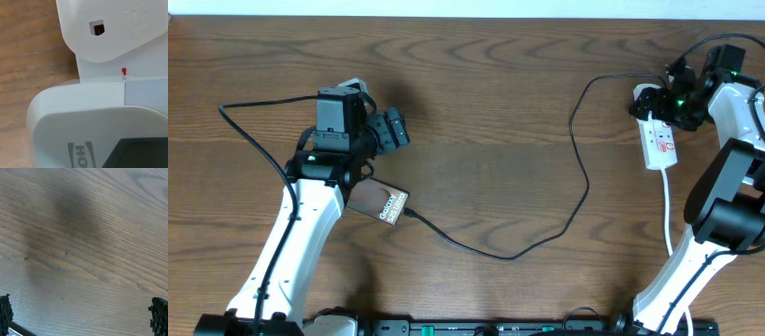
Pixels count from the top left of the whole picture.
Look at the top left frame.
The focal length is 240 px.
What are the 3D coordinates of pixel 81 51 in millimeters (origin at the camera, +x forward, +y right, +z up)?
(103, -1, 14)

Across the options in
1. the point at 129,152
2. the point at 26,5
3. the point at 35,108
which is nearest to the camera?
the point at 129,152

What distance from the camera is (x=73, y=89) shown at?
3.22 inches

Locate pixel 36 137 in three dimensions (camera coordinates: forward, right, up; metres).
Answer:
(0.084, -0.017, -0.019)

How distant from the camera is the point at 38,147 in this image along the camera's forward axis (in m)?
0.084

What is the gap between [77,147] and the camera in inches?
3.05

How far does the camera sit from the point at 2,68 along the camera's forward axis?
0.151 m

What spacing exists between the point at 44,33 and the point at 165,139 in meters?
0.097

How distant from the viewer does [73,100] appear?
7.9cm

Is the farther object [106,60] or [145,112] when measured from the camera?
[106,60]

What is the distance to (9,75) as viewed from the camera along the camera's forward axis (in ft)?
0.494

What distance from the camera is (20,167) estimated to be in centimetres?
16.1

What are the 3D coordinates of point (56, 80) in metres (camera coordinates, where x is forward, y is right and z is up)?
(0.141, -0.016, 0.002)

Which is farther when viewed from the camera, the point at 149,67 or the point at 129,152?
the point at 149,67

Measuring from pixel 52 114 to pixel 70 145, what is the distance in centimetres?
1.2

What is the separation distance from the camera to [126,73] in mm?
102

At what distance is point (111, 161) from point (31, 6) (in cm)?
10.9

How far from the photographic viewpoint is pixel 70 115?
0.252 ft

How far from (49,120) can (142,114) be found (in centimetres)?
3.1

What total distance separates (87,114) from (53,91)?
0.017m

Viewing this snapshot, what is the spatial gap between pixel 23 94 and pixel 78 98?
0.080 m

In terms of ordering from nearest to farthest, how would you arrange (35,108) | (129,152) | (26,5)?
1. (129,152)
2. (35,108)
3. (26,5)

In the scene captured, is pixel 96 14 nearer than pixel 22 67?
Yes
